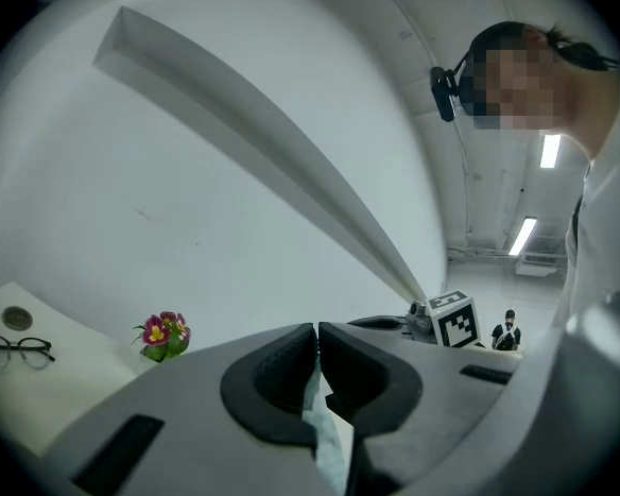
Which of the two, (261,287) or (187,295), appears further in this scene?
(261,287)

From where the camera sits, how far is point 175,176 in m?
0.37

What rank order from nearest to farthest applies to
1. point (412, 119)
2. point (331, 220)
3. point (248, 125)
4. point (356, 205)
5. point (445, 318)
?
point (445, 318) < point (248, 125) < point (356, 205) < point (331, 220) < point (412, 119)

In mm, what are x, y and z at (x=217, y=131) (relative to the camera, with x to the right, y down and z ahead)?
(-312, -387, 420)

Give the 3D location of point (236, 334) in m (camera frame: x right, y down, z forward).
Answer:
(-0.267, 0.310, 0.513)

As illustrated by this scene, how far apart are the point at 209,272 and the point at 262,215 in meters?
0.26

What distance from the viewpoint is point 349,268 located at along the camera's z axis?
0.91m

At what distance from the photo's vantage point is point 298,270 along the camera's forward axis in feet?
2.22

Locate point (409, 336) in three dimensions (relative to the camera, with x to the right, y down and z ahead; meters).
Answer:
(0.133, 0.120, 0.179)

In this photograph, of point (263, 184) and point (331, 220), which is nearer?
point (263, 184)

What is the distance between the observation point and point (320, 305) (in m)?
0.77

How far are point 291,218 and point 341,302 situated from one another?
1.814 feet

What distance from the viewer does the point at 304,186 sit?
0.67m

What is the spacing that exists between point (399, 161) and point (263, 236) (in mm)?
1069

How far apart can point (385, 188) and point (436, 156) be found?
170.0cm

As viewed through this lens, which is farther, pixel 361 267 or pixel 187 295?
pixel 361 267

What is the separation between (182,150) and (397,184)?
1129 mm

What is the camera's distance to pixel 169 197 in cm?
36.6

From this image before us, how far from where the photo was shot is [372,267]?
107.3 cm

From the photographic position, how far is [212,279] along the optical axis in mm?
464

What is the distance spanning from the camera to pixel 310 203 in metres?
0.69

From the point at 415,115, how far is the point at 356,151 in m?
1.55

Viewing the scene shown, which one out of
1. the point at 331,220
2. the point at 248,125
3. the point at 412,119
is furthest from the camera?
the point at 412,119
